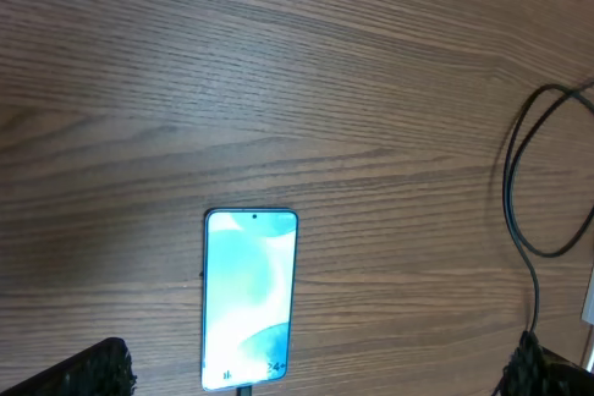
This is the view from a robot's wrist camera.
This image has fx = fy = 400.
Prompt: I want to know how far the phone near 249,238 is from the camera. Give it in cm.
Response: 31.9 centimetres.

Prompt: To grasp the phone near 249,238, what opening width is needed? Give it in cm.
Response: 7.4 centimetres.

